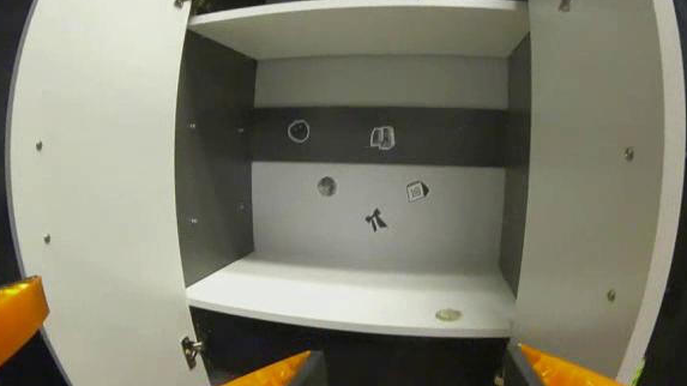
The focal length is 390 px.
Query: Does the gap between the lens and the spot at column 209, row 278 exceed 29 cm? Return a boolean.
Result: True
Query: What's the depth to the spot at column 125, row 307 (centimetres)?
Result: 40.5
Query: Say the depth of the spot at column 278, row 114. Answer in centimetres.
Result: 76.2
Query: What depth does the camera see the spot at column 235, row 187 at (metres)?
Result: 0.718
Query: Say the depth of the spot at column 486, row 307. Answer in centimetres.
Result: 49.5
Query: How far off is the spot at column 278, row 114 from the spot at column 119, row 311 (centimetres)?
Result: 52.2
